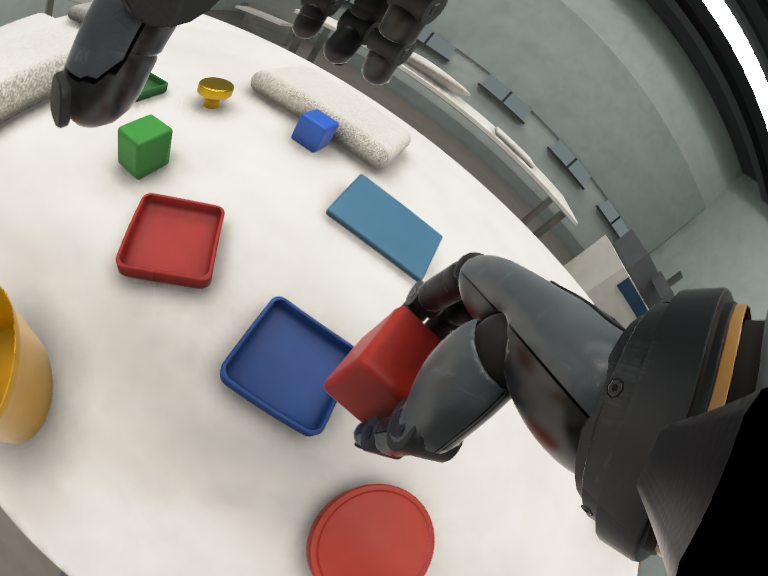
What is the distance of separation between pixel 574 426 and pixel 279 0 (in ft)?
17.114

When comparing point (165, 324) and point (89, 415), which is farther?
point (165, 324)

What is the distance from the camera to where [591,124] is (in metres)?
3.500

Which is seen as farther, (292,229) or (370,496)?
(292,229)

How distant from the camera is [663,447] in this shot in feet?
0.068

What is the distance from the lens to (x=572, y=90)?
328.1cm

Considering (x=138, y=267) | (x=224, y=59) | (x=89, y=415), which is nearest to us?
(x=89, y=415)

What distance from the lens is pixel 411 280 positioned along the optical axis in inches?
14.88

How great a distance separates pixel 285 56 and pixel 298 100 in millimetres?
427

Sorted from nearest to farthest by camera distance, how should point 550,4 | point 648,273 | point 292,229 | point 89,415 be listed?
point 89,415 < point 292,229 < point 648,273 < point 550,4

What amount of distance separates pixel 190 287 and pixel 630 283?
2.934 metres

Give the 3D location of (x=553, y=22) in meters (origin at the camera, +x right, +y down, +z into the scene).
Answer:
(2.606, -4.082, 2.650)

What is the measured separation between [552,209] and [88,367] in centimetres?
598.4

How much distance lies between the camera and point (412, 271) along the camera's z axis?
36.9cm

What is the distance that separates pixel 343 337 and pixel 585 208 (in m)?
5.940

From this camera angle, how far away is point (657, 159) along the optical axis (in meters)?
3.266

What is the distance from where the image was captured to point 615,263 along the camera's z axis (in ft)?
6.663

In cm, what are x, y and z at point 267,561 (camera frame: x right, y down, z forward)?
(-8.2, 19.3, 13.2)

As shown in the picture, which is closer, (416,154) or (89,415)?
(89,415)

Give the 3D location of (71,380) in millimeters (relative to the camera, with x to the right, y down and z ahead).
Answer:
(-224, 66, 117)

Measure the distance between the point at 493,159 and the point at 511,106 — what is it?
40.14 inches

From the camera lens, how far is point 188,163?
0.274m

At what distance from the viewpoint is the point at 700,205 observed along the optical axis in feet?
10.605
